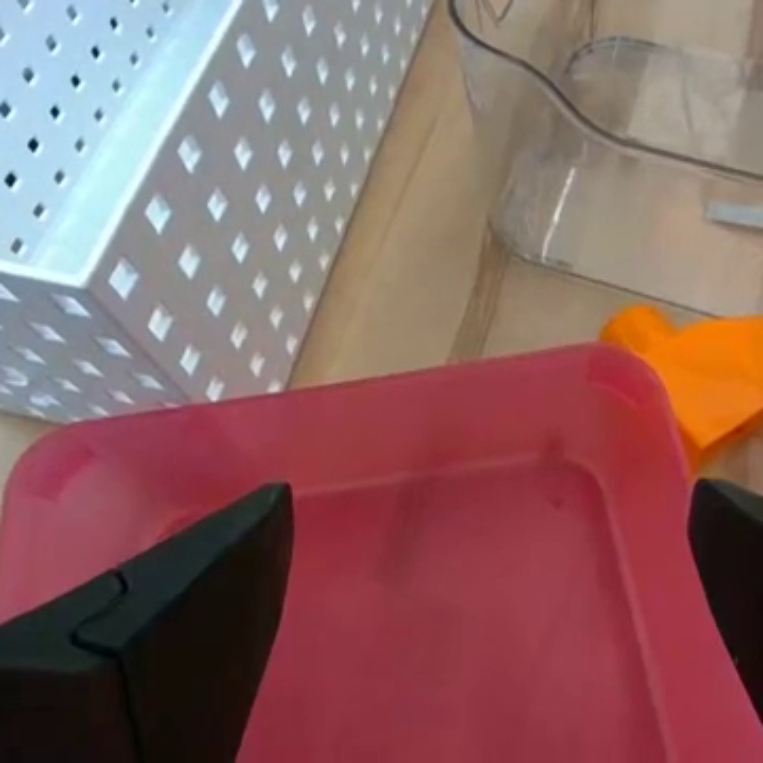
what sideways move puts the gripper in line with the white perforated basket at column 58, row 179, in inches? Digits only. Positive means left.
Answer:
7.3
Current distance from fingertips to the pink tray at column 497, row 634, in inches? Digits only.
Answer:
5.2
how far ahead of the gripper tips is the white perforated basket along its axis
Answer in inches. Digits only.
Answer:
9.1
